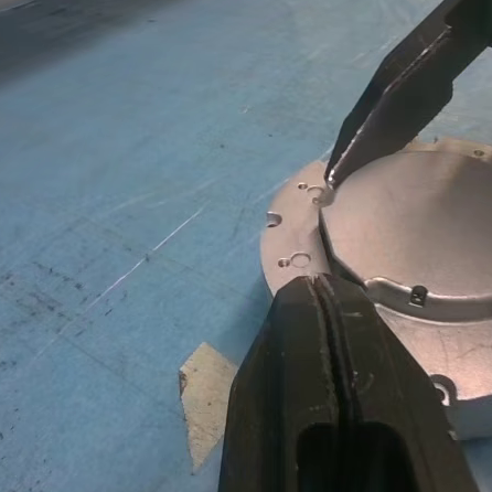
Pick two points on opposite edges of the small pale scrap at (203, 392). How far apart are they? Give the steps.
Actual span ≈ 3.2 cm
Endpoints: (191, 453), (212, 348)
Span in pixels = √((212 - 191)² + (453 - 348)²) = 107 px
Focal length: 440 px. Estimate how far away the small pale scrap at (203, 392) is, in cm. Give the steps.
Depth = focal length × actual span / span in pixels = 440 × 3.2 / 107 = 13.2 cm
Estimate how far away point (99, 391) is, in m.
0.14
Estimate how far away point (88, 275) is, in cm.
17.2
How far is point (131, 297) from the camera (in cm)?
16.1
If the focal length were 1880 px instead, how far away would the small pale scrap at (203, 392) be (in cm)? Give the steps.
Depth = focal length × actual span / span in pixels = 1880 × 3.2 / 107 = 56.2 cm
